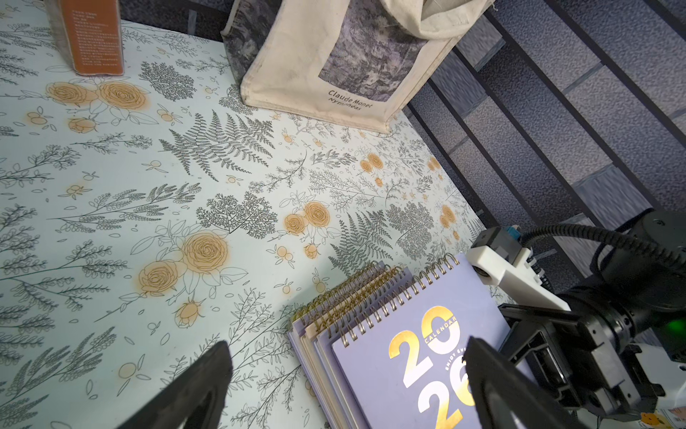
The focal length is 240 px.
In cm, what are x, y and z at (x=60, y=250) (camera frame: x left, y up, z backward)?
(21.8, -2.7, -18.3)

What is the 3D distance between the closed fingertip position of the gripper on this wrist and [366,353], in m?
0.125

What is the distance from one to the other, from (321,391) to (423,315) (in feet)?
0.368

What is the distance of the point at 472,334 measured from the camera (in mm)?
224

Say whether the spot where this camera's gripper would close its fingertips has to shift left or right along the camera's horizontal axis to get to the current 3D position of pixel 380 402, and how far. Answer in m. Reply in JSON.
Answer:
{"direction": "right", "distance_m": 0.028}

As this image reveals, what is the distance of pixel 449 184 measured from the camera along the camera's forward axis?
2.180ft

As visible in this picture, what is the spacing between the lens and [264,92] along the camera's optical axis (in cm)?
38.1

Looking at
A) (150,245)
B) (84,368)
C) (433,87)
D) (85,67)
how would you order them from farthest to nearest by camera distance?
1. (433,87)
2. (85,67)
3. (150,245)
4. (84,368)

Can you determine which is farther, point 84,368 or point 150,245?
point 150,245

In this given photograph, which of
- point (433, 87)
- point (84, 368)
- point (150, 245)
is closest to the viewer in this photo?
point (84, 368)

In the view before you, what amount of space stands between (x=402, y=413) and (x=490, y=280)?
0.139 meters

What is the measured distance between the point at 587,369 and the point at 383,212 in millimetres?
297

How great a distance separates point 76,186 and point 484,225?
30.12 inches

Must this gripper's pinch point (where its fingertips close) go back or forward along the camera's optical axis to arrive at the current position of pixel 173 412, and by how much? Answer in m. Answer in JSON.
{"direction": "back", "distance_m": 0.030}

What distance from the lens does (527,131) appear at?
59.5 cm

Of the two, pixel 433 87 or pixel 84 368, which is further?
pixel 433 87

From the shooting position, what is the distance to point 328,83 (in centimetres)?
39.7

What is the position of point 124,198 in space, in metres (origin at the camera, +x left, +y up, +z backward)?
(0.205, 0.013, -0.222)

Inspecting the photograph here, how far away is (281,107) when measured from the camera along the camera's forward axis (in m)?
0.405

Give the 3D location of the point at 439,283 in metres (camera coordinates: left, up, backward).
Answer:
(-0.090, -0.064, -0.232)

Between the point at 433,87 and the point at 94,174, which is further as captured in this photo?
the point at 433,87

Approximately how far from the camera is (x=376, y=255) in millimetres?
372

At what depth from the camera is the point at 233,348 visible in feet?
0.702

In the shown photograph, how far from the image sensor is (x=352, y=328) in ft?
0.698

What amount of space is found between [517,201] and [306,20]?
64.2 cm

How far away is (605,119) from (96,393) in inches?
33.38

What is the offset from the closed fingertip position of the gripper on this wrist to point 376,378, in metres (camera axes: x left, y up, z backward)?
(-0.024, -0.077, -0.104)
